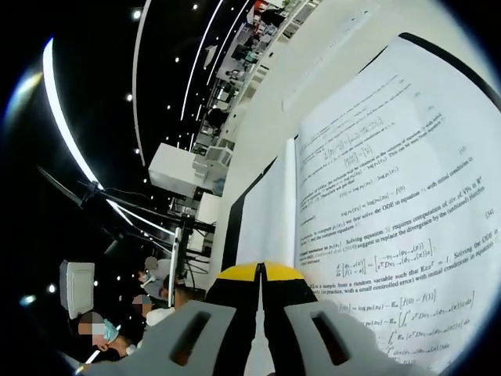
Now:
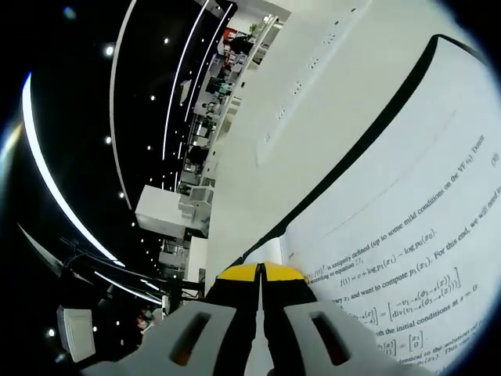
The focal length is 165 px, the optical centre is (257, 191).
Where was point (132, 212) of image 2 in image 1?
[145, 169]
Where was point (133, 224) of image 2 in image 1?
[145, 180]
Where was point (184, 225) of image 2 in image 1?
[195, 185]
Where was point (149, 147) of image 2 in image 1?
[168, 107]
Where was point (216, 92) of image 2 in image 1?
[242, 59]
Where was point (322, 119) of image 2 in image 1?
[330, 76]
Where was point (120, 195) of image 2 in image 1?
[136, 151]
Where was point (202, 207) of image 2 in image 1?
[216, 168]
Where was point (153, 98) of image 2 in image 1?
[177, 60]
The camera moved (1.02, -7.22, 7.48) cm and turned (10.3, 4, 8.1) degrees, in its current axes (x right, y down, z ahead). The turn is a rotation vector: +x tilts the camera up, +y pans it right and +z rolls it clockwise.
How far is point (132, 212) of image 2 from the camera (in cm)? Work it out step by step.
Match in image 1: (145, 169)
Lens distortion: too large to triangulate
Depth by eye ≈ 357.3 cm
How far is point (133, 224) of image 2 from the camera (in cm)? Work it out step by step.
Match in image 1: (145, 180)
Lens distortion: too large to triangulate
Depth by eye ≈ 366.4 cm
